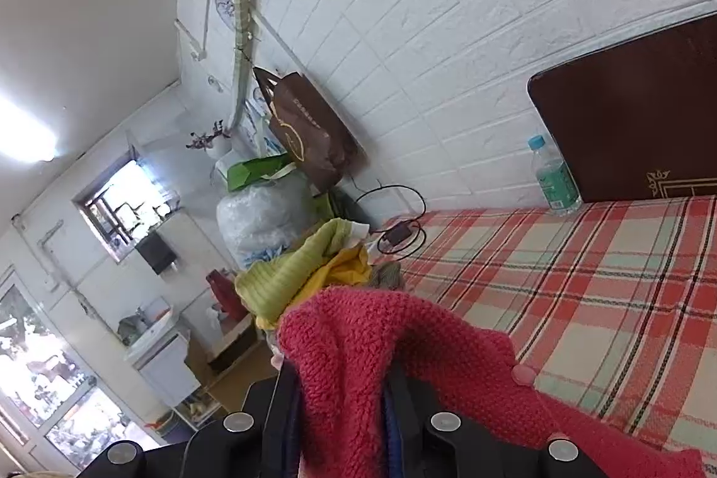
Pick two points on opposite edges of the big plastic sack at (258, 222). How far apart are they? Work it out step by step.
True size ~ 35.1 cm
Endpoints: (222, 237), (312, 202)
Size in the image = sqrt((312 - 222)**2 + (237 - 202)**2) = 97 px
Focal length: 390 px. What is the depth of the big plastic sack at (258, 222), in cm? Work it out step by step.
Depth = focal length * true size / size in the image = 390 * 35.1 / 97 = 141.1 cm
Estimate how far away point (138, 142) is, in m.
2.080
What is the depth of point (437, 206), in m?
1.006
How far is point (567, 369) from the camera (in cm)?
35.1
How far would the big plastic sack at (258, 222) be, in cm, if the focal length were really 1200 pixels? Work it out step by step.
Depth = focal length * true size / size in the image = 1200 * 35.1 / 97 = 434.2 cm
